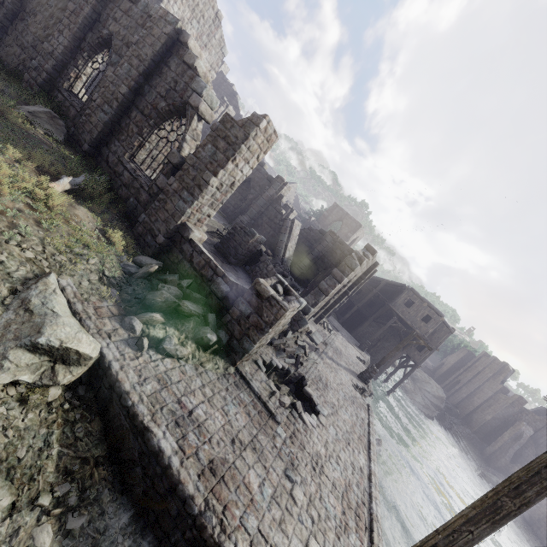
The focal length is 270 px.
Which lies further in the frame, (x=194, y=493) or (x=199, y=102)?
(x=199, y=102)

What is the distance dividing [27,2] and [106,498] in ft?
69.4

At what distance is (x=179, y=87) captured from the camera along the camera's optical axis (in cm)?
990

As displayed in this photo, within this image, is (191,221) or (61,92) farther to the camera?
(61,92)

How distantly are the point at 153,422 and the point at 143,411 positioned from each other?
26cm

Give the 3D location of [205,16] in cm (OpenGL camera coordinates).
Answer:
(-484, 1828, -1947)

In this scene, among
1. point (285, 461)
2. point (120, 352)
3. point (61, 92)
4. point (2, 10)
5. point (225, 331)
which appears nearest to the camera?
point (120, 352)

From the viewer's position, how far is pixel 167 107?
10.0 meters

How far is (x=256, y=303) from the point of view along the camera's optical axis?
7.96 meters

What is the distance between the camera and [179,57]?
1001 centimetres

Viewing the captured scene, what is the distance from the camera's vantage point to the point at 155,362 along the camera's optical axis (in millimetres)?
6004

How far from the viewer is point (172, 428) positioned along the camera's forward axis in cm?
506

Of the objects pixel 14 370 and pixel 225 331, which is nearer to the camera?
pixel 14 370

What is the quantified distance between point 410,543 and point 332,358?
8.59 m

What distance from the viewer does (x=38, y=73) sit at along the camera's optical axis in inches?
476

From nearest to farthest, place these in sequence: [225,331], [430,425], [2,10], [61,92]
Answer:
[225,331]
[61,92]
[2,10]
[430,425]

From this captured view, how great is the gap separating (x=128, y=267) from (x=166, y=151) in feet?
27.1

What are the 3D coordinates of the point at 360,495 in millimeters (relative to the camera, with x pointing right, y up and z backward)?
(2502, -6396, -7887)

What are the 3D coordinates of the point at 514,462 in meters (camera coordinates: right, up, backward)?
(32.47, -25.55, -36.91)

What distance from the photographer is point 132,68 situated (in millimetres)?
10242

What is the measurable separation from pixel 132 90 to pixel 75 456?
459 inches

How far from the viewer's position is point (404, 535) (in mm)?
11633

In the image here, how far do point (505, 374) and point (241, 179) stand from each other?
60.5 m
